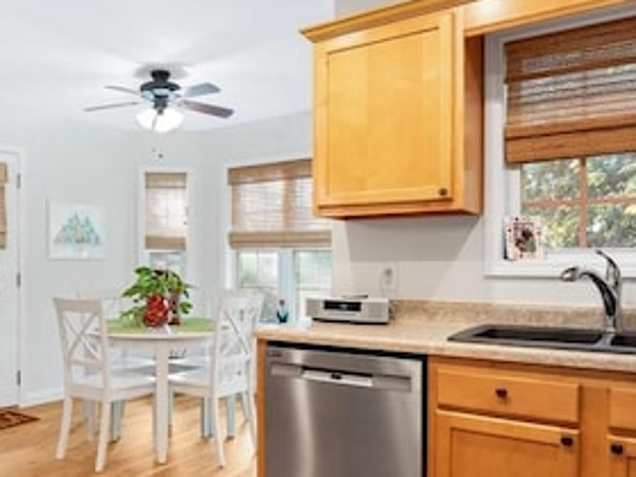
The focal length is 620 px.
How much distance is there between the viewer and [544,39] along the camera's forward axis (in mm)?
2657

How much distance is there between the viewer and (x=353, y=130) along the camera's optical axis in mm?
2674

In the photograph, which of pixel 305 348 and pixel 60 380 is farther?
pixel 60 380

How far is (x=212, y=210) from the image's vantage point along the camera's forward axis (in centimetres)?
560

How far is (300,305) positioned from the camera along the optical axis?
528 cm

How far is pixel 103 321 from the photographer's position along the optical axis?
10.6 ft

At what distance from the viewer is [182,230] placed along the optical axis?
18.3ft

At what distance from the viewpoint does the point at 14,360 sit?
447cm

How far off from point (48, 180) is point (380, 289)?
318cm

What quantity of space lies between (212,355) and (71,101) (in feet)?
7.79

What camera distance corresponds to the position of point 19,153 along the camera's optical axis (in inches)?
179

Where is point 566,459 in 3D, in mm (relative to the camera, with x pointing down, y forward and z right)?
(643, 1927, 694)

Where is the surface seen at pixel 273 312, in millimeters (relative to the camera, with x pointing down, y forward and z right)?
(634, 5296, -404)

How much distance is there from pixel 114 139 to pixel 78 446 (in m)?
2.83

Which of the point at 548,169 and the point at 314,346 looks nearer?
the point at 314,346

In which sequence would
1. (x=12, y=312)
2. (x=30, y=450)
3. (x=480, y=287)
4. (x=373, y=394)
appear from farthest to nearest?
(x=12, y=312)
(x=30, y=450)
(x=480, y=287)
(x=373, y=394)

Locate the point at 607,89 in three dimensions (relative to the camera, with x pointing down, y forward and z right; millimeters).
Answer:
(-540, 2572, 1033)

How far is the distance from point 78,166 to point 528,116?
3.68 meters

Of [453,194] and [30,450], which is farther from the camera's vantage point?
[30,450]

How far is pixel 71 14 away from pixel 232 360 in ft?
6.89

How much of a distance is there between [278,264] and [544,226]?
2936 mm

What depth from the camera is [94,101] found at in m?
4.55

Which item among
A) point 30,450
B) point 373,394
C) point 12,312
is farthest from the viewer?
point 12,312
